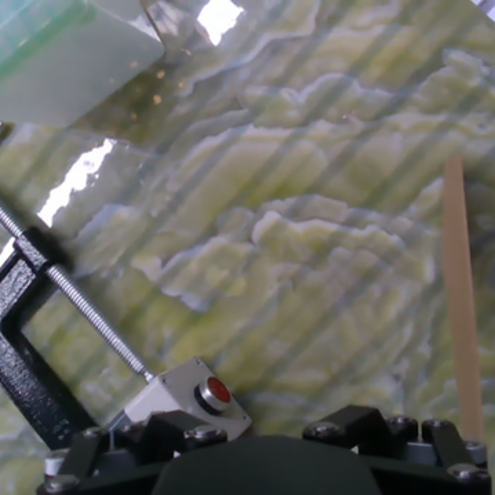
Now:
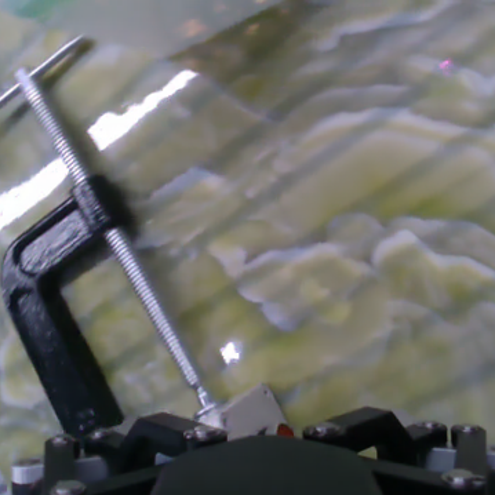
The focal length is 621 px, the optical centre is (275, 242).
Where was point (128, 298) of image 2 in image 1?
[77, 321]
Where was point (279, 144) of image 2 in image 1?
[167, 171]
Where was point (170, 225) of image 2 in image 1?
[98, 254]
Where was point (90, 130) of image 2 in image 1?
[20, 195]
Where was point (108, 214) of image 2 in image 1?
[46, 255]
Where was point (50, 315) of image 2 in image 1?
[16, 350]
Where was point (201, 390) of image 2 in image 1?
[148, 374]
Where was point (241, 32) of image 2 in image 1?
[125, 95]
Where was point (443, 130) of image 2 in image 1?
[278, 133]
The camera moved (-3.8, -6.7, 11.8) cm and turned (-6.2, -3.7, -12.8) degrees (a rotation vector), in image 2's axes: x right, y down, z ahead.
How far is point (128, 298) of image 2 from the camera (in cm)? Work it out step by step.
Match in image 1: (77, 321)
Lens distortion: small
Without the rotation = (77, 321) rotated by (6.2, 3.7, 12.8) degrees = (116, 213)
Shift in y = 213 - 298 = -85 px
Pixels from centre = 213 - 242 = -29 px
Depth = (focal length * move down - pixels from centre * move ahead) / shift = (621 * (-6.7) - (-29) * 11.8) / (-85) = (-4160.7 - (-342.2)) / (-85) = -3818.5 / (-85) = 44.9 cm
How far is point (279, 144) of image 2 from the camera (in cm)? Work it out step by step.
Match in image 1: (167, 171)
Lens distortion: small
Without the rotation = (167, 171) rotated by (6.2, 3.7, 12.8) degrees = (232, 85)
Shift in y = 85 - 144 = -59 px
Pixels from centre = 85 - 242 = -157 px
Depth = (focal length * move down - pixels from centre * move ahead) / shift = (621 * (-6.7) - (-157) * 11.8) / (-59) = (-4160.7 - (-1852.6)) / (-59) = -2308.1 / (-59) = 39.1 cm
